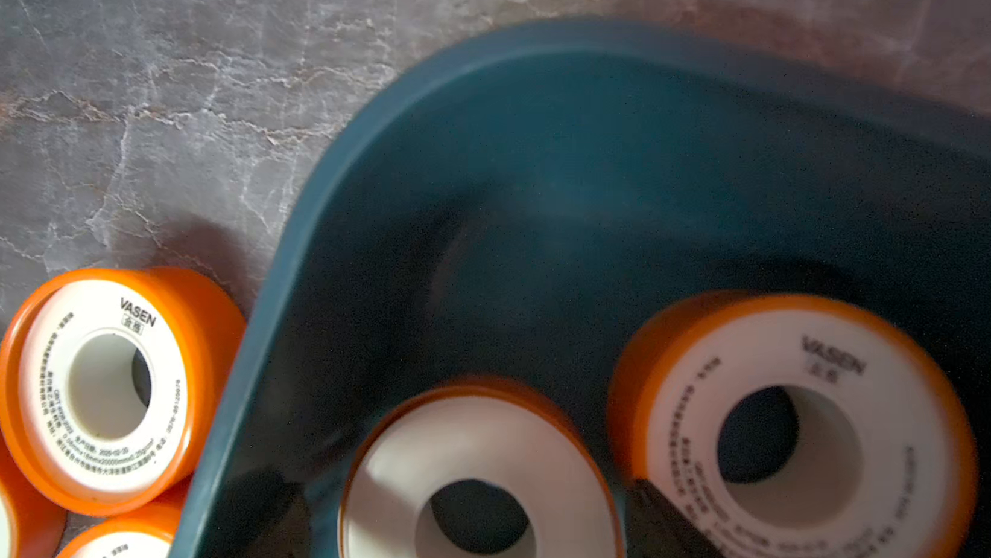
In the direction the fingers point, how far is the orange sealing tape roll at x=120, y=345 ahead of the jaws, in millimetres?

52 mm

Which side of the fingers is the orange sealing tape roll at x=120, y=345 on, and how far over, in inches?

Left by 4.7 in

